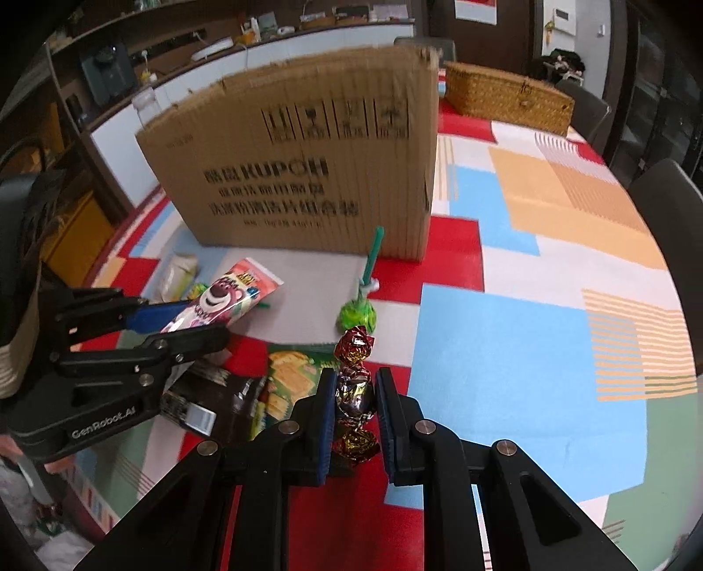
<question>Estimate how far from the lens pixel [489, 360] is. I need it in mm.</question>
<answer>It's roughly 164mm from the lens.</answer>
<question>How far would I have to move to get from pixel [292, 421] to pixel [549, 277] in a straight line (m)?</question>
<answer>About 0.228m, straight-line.</answer>
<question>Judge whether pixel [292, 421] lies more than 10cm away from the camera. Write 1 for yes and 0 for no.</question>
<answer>0</answer>
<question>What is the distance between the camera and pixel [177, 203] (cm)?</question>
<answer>Looks like 20.2cm.</answer>
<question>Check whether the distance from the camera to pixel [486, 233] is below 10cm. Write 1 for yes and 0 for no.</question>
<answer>0</answer>
